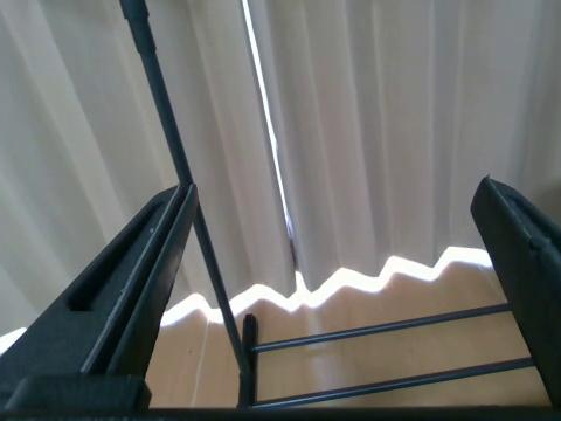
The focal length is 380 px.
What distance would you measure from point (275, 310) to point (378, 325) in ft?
0.97

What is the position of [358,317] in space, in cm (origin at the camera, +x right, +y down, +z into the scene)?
(20.8, 28.8, 102.0)

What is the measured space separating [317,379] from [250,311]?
30.6 cm

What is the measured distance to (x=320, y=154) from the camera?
92.9cm

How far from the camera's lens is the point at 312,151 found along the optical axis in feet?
3.02

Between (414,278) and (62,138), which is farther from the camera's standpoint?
(414,278)

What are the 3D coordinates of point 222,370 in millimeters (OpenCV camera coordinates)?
(-148, 405, 976)

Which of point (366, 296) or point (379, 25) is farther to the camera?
point (366, 296)

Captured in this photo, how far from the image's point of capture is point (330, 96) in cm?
84.8

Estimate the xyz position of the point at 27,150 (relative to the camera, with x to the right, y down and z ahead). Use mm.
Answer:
(-581, -138, 906)

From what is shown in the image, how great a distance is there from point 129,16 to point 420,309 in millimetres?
914

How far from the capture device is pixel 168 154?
905 mm

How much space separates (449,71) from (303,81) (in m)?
0.32

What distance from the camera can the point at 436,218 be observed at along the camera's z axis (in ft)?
3.24

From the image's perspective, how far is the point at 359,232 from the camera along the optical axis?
40.29 inches

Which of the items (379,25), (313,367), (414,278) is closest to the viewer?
(379,25)

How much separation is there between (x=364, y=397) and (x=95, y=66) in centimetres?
91.4

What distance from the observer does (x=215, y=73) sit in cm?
84.7

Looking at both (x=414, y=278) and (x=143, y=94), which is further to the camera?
(x=414, y=278)

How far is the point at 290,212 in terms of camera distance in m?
0.99

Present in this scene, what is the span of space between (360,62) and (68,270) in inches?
36.77

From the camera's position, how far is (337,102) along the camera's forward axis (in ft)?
2.79

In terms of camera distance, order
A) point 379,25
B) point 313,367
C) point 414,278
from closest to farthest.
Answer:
point 379,25
point 313,367
point 414,278
